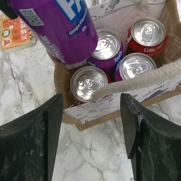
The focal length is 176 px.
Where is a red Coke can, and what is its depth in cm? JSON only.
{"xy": [148, 34], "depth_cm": 27.2}
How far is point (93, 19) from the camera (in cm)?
27.0
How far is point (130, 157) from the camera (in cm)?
10.6
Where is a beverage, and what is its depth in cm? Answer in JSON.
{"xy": [52, 16], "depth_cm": 14.9}
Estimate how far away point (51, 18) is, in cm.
15.0
